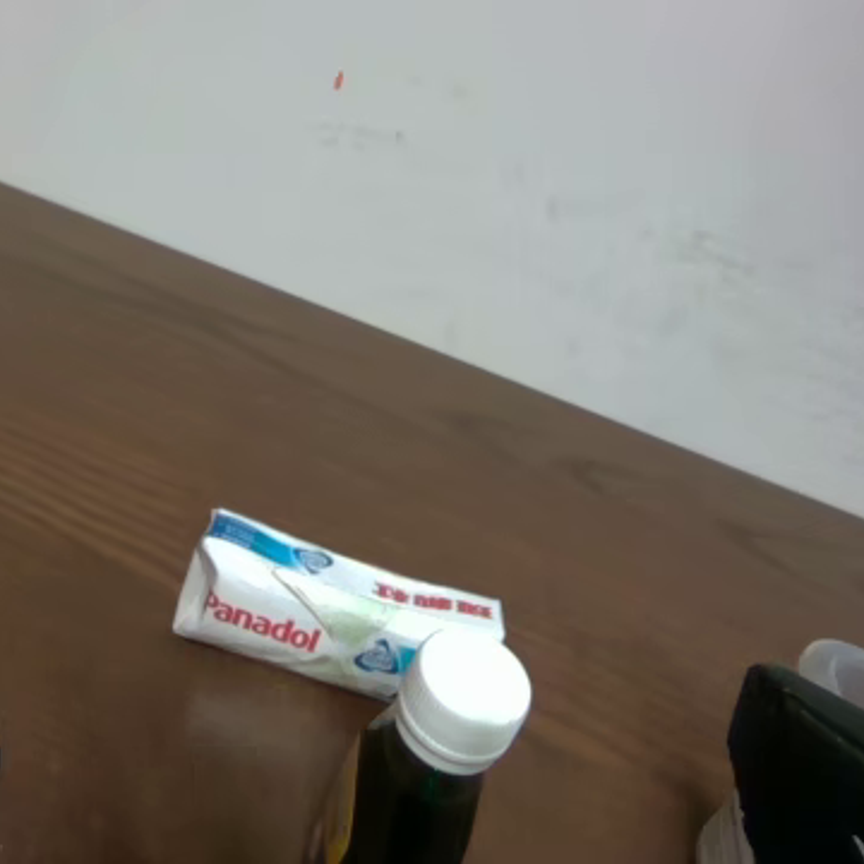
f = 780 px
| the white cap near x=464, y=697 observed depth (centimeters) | 18.3 |
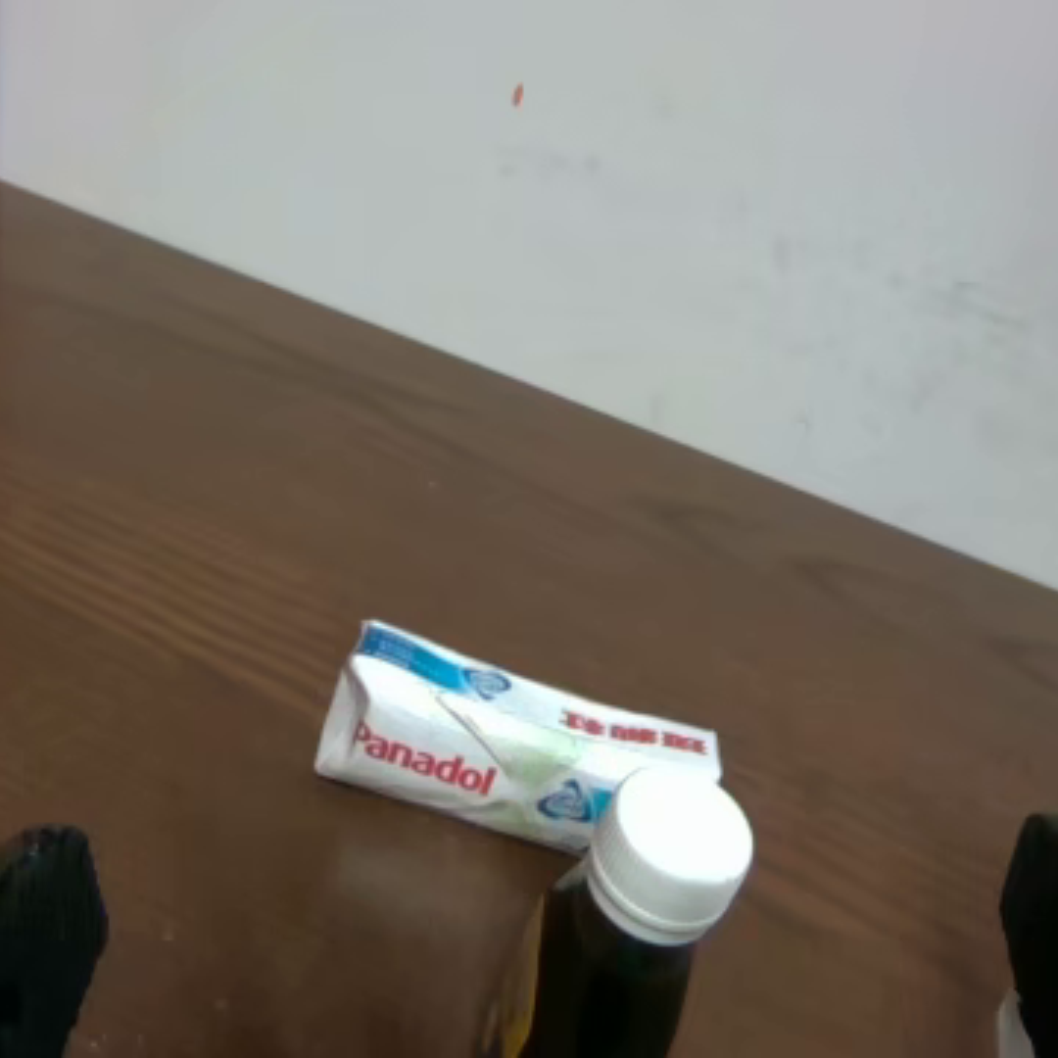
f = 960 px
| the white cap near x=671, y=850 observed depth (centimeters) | 18.3 |
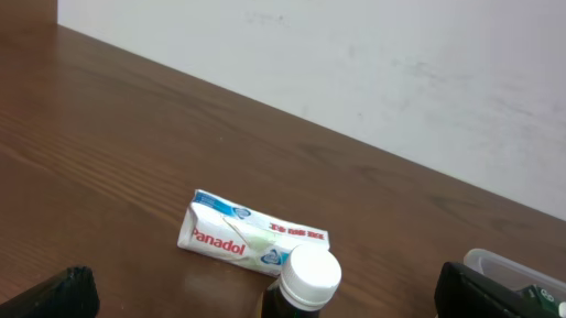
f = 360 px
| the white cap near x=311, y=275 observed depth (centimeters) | 18.3 |
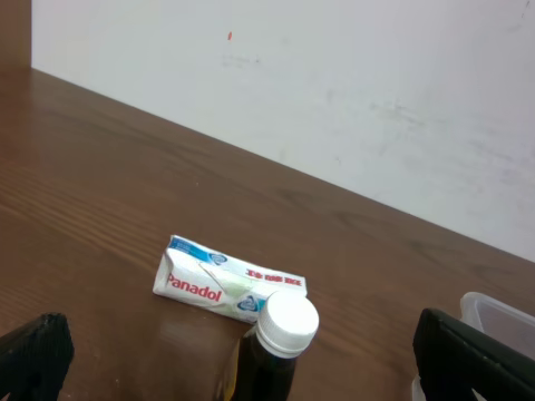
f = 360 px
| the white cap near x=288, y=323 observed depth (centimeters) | 18.3 |
